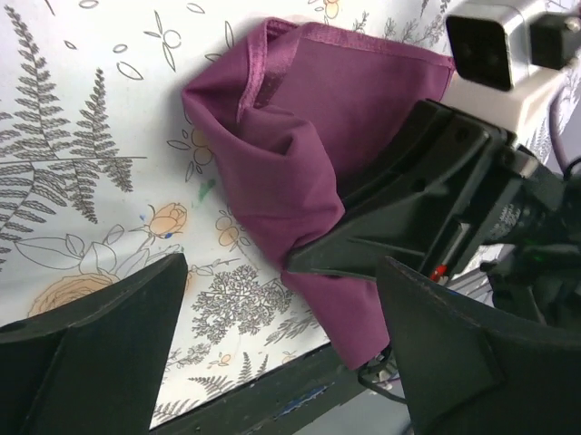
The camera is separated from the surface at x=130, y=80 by 5.3in.
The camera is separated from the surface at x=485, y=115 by 7.6in.
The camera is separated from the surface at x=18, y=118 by 4.6in.
